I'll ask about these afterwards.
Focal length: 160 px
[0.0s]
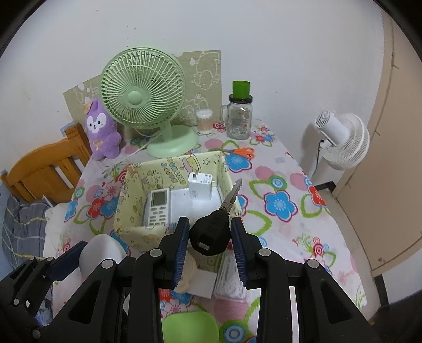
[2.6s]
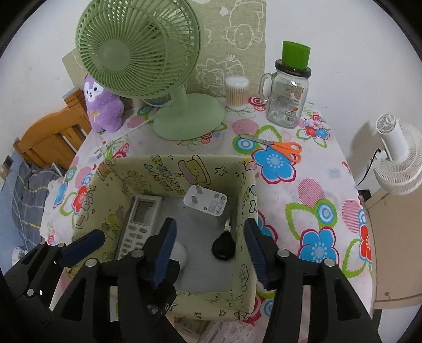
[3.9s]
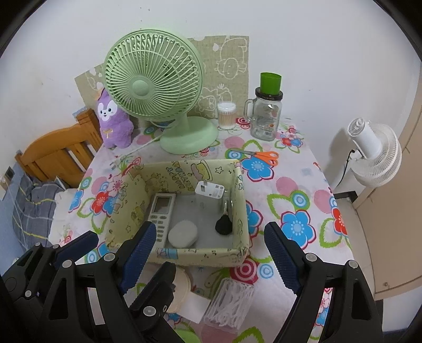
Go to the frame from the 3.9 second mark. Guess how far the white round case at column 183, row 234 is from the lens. Roughly 261 millimeters
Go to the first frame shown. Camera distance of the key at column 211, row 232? Roughly 115 millimeters
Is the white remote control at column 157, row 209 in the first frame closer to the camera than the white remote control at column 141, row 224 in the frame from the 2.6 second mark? No
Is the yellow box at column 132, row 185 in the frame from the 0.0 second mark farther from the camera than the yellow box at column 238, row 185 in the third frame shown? Yes
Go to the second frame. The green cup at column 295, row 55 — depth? Roughly 187 millimeters
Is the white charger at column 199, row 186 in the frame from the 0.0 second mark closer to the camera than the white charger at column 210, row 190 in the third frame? No
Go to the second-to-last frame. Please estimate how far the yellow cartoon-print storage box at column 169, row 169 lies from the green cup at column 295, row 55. Roughly 281 millimeters
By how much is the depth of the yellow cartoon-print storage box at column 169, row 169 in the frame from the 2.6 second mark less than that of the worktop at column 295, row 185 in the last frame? 147 millimeters
